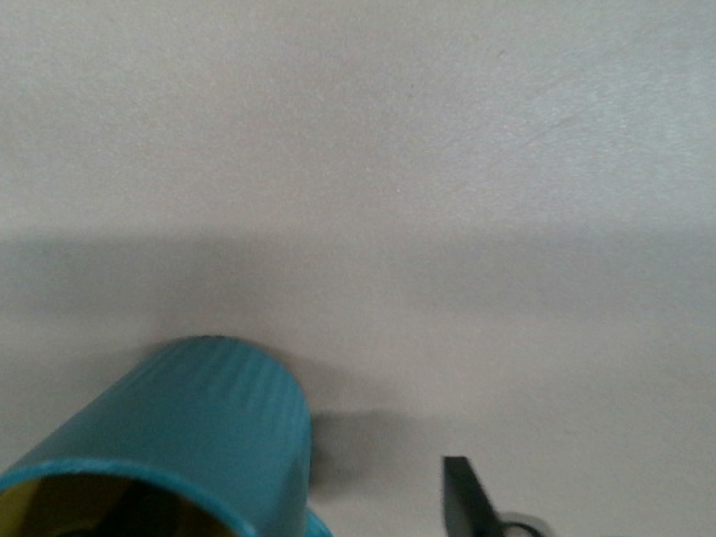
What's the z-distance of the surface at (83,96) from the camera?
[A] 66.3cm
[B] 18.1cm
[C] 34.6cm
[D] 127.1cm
[B]
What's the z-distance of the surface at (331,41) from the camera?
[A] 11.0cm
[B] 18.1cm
[B]
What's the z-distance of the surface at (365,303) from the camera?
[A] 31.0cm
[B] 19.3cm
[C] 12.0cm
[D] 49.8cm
[B]
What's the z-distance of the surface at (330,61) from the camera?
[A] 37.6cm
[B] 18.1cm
[B]
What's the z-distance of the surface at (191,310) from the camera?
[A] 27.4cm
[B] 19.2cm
[B]
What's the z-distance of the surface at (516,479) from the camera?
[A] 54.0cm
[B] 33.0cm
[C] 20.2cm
[C]
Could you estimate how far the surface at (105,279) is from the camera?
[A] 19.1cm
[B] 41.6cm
[A]
